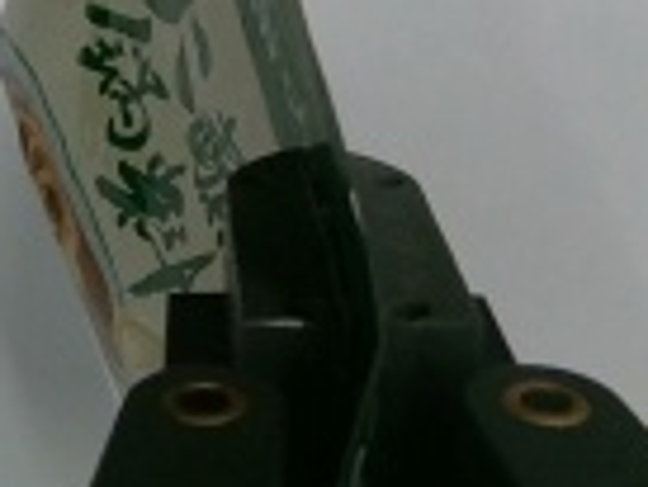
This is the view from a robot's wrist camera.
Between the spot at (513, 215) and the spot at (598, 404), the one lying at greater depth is the spot at (513, 215).
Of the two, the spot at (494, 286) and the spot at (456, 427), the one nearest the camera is the spot at (456, 427).
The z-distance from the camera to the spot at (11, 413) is 25.7 cm.
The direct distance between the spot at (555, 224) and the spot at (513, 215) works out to 1.4 cm.
